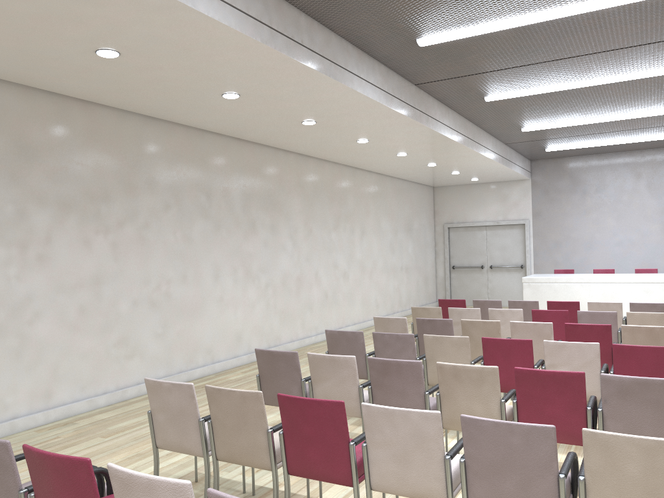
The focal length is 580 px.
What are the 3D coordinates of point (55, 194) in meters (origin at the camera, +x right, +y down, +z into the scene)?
(-2.99, -0.59, 6.21)

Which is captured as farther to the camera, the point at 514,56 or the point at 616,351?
the point at 514,56

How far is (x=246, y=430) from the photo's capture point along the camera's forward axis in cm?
354

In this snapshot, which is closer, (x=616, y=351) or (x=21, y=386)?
(x=616, y=351)

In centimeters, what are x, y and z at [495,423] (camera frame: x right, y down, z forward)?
(78, 83, 275)

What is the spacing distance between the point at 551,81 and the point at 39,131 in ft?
21.5

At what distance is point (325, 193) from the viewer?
1132cm

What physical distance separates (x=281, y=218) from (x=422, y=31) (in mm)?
4665

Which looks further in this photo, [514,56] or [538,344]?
[514,56]

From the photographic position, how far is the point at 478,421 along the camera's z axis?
2793 millimetres

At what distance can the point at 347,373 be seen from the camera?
456cm

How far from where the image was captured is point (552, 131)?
11.6m

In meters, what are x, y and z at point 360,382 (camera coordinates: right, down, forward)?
(0.36, 1.73, 7.44)

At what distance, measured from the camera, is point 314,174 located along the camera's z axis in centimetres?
1099

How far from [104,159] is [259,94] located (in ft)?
6.56

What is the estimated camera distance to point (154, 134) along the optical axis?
7.46 m

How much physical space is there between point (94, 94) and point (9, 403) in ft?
10.9

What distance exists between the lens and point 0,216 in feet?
18.6

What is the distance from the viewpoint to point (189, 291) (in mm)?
7958

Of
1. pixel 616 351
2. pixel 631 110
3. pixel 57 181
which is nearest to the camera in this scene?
pixel 616 351

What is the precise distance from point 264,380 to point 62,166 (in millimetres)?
3375

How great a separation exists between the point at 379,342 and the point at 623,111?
713 cm

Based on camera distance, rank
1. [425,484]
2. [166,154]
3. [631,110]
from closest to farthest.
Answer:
[425,484] < [166,154] < [631,110]
